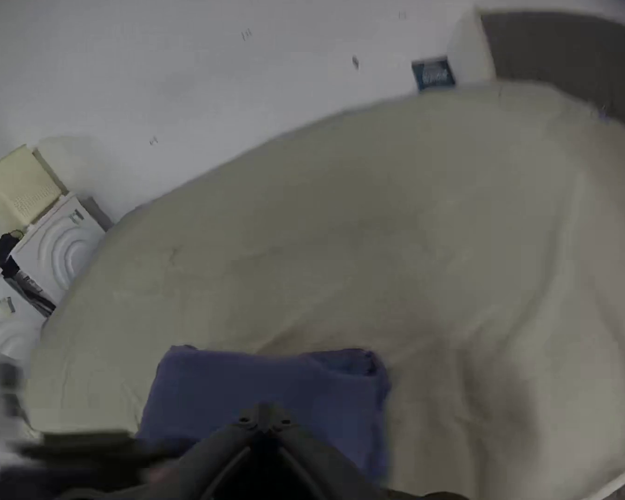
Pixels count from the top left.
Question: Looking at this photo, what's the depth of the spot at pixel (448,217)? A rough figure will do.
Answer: The depth is 31 cm.

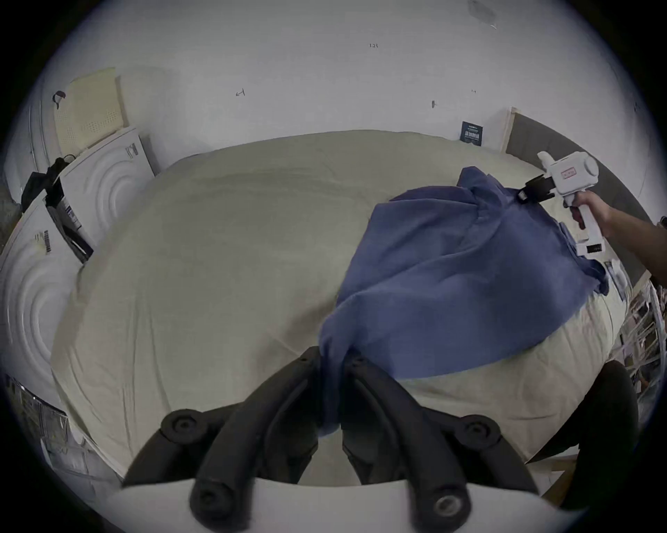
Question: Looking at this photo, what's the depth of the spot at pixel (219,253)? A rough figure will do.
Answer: The depth is 25 cm.

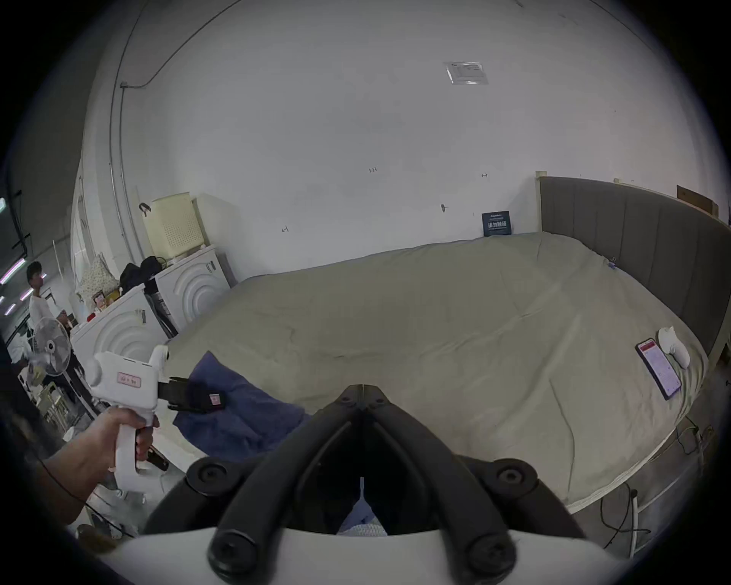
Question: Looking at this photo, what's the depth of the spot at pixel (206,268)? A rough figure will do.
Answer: The depth is 124 cm.

